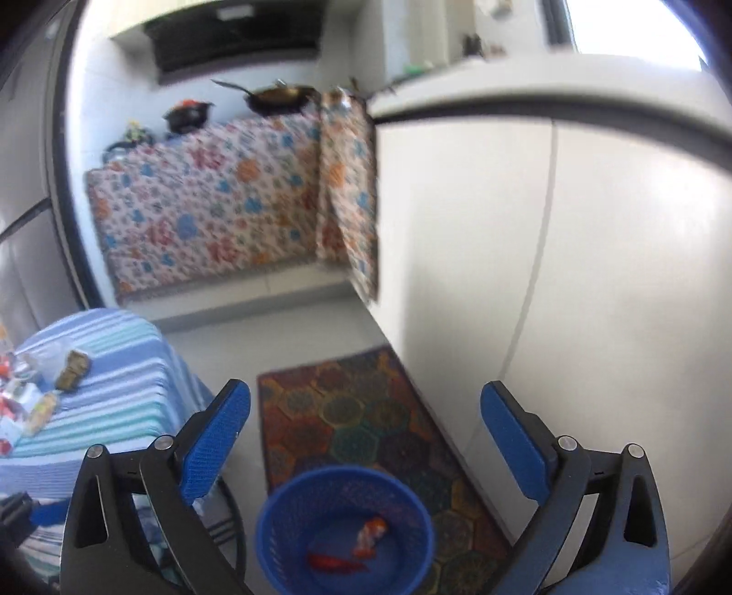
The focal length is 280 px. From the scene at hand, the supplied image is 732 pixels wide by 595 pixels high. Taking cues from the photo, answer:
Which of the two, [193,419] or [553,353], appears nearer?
[193,419]

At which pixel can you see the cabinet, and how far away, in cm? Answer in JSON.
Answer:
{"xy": [595, 275], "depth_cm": 21.7}

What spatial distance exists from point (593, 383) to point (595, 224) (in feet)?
0.57

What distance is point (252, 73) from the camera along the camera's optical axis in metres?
1.07

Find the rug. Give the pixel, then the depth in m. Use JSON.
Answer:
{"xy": [366, 412], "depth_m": 0.772}

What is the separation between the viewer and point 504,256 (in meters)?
0.35

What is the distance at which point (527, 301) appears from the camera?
325mm

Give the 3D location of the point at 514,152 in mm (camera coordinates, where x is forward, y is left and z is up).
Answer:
(281, -190, 188)

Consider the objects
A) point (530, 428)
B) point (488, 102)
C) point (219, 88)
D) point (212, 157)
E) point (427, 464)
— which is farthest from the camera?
point (219, 88)

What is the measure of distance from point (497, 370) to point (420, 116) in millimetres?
471

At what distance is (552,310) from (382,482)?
1.172 feet

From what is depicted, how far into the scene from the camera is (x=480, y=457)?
0.47 metres

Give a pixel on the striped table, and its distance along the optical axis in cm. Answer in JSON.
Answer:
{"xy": [137, 389], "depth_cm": 25.7}

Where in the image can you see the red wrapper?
(336, 562)

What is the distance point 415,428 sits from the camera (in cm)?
71.7

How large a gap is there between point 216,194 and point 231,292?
0.41 meters

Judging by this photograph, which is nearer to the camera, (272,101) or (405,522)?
(405,522)

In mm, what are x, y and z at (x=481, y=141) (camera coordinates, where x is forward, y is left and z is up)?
(327, -168, 227)

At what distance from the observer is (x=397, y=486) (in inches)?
14.25

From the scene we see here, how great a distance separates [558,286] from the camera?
270 millimetres

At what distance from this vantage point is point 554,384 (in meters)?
0.29

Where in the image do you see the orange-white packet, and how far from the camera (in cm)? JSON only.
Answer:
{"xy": [372, 537], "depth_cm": 40.7}
